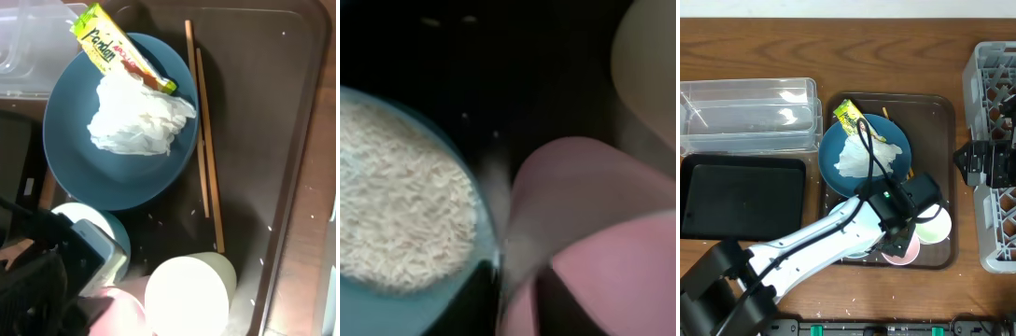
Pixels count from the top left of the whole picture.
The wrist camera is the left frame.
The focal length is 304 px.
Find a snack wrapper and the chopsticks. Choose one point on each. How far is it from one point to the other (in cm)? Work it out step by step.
Snack wrapper: pixel (115, 51), depth ~ 34.3 cm
Chopsticks: pixel (209, 148), depth ~ 34.7 cm
Gap across the image ~ 15.4 cm
Depth gap = 34.7 - 34.3 = 0.4 cm
Straight-line distance = sqrt(gap across the image**2 + depth gap**2) = sqrt(15.4**2 + 0.4**2) = 15.4 cm
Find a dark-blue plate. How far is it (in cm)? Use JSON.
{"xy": [91, 160], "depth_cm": 38.7}
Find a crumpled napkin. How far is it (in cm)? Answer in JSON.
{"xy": [137, 118], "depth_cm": 35.5}
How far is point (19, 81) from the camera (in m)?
0.38
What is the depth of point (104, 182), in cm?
37.5
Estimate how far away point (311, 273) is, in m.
0.30
